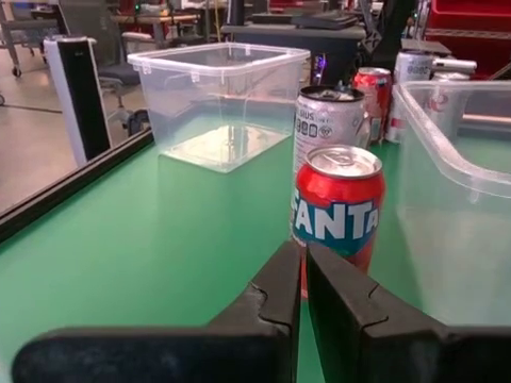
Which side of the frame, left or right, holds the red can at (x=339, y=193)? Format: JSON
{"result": "right"}
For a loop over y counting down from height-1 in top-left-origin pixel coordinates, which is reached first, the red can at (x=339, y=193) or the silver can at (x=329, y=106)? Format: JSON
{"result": "the red can"}
